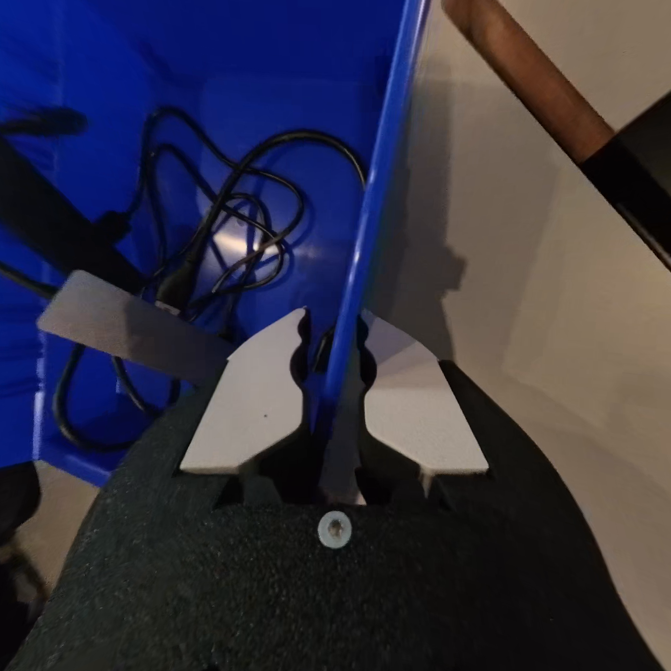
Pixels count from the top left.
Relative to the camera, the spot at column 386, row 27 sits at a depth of 0.13 m.
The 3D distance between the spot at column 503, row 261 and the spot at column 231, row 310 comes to 0.18 m.
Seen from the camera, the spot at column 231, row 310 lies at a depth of 0.20 m.
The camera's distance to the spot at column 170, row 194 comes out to 0.21 m.
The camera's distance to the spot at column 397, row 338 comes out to 0.10 m.
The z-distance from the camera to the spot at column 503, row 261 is 0.16 m.
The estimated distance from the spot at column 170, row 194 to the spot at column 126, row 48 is 0.08 m.
